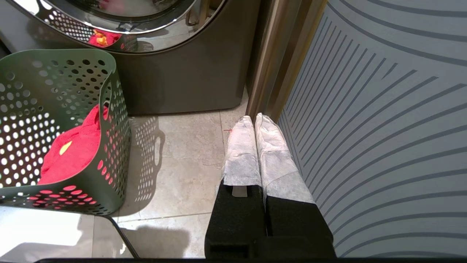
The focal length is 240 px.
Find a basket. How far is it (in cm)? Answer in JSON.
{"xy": [54, 72], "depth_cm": 64.4}
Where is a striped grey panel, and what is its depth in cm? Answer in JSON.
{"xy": [382, 128], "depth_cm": 20.9}
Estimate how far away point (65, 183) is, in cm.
42.9
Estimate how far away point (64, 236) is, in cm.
62.3
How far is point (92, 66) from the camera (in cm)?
65.1
